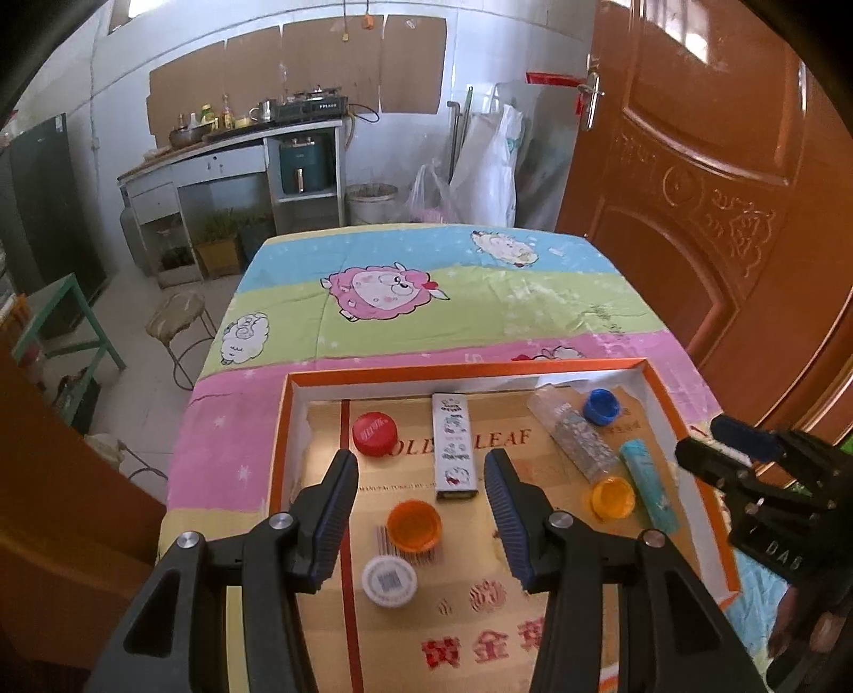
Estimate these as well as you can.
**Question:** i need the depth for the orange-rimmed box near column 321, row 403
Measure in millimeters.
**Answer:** 232 millimeters

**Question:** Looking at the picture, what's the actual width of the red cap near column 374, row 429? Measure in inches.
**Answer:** 1.1 inches

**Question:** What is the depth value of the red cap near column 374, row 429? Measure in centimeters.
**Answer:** 20.9 centimeters

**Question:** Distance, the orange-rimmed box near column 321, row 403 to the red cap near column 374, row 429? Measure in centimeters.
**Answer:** 5.1 centimeters

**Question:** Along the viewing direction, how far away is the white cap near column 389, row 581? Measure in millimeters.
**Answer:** 145 millimeters

